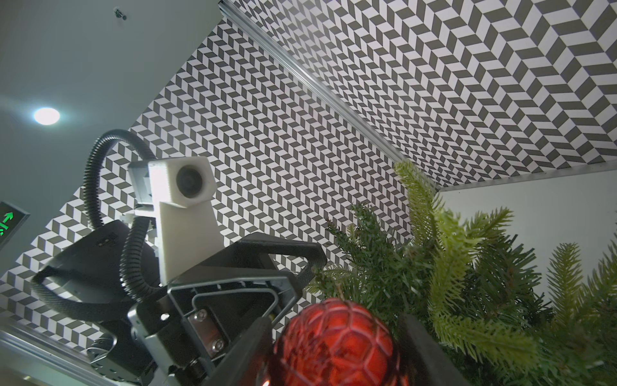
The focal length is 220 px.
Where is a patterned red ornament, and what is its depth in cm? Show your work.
Position in the image: (333, 341)
Edge pixels: (276, 341), (393, 341)
Size in pixels = 393 - 276 = 117 px
True size: about 4.0 cm
Depth = focal length * true size / size in pixels = 220 * 4.0 / 117 = 7.5 cm
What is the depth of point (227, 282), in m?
0.132
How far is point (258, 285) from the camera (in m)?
0.133
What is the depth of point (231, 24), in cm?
70.5
